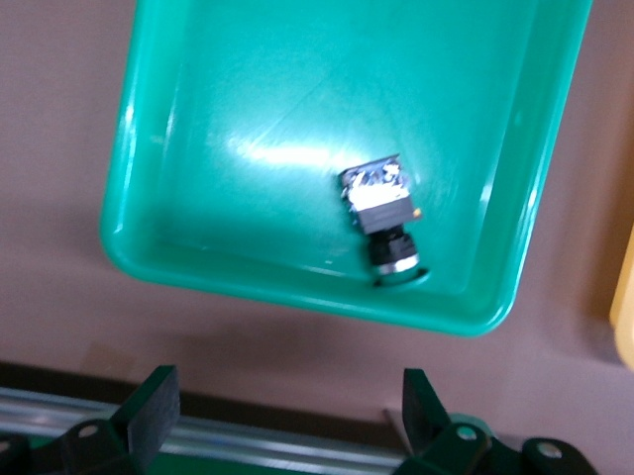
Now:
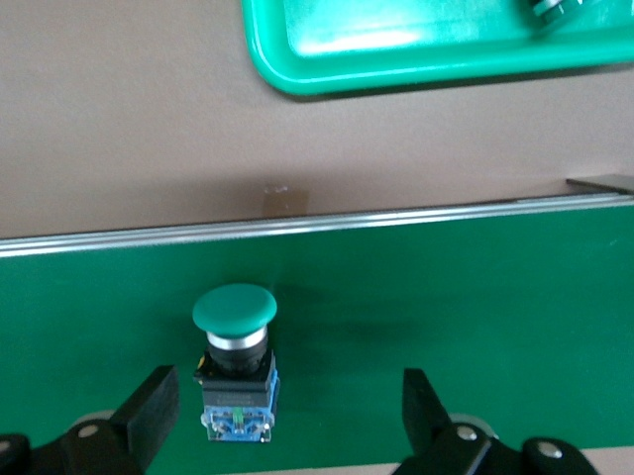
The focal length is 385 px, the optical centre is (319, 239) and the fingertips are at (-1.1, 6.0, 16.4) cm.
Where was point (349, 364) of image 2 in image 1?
out of view
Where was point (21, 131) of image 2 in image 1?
out of view
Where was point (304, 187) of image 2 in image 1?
[132, 353]
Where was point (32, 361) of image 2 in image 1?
out of view
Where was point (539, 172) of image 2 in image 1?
[361, 396]
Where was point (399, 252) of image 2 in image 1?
out of view
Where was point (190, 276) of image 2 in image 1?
out of view
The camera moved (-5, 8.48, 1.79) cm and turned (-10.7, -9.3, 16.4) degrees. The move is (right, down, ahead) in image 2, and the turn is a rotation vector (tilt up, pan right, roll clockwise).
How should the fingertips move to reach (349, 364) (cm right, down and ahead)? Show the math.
Match in image 1: out of view, so can't triangulate
Estimated depth ≈ 21.0 cm
Right of the camera = (x - centre x) · depth / focal length = (349 - 319) · 21.0 / 385 = 1.6 cm
Down from the camera = (y - centre y) · depth / focal length = (364 - 239) · 21.0 / 385 = 6.8 cm
Offset = (right, down, depth) - fingertips = (1.6, 6.8, 21.0) - (-1.1, 6.0, 16.4) = (2.7, 0.8, 4.6) cm
Would closing now pinch that exact spot? no
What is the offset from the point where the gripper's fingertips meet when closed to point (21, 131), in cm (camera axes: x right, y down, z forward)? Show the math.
Match in image 1: out of view, so can't triangulate
Estimated depth ≈ 24.3 cm
Right of the camera ≈ -19.1 cm
Down from the camera ≈ -6.9 cm
Offset = (right, down, depth) - fingertips = (-19.1, -6.9, 24.3) - (-1.1, 6.0, 16.4) = (-18.0, -12.9, 7.9) cm
Would closing now pinch that exact spot? no
